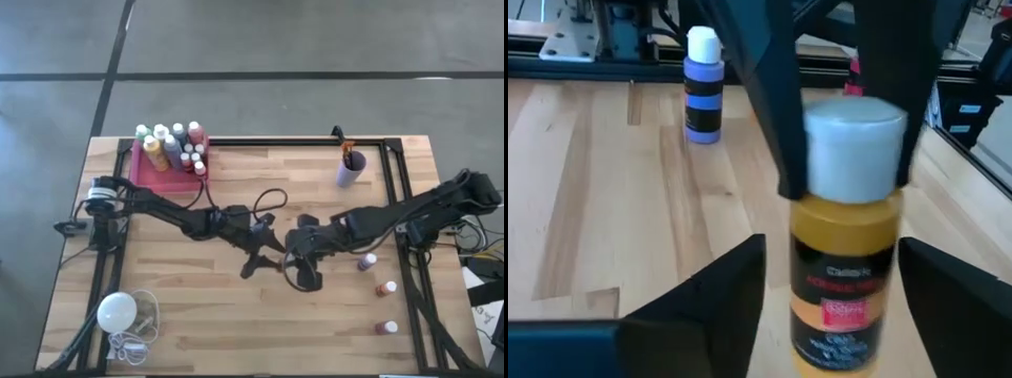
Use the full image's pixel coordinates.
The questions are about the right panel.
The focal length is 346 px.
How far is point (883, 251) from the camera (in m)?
0.096
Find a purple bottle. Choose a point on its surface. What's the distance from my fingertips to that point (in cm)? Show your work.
Where the fingertips would meet: pixel (834, 249), depth ≈ 11.0 cm
Purple bottle: pixel (702, 85), depth ≈ 29.3 cm
Ahead = object depth − fingertip depth = 29.3 − 11.0 = 18.3 cm
Right of the fingertips ≈ -9.5 cm
Down from the fingertips ≈ -10.7 cm
Total distance = √(ahead² + right² + down²) = √(18.3² + (-9.5)² + (-10.7)²) = 23.2 cm
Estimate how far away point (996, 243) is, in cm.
29.8
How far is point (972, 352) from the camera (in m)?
0.069
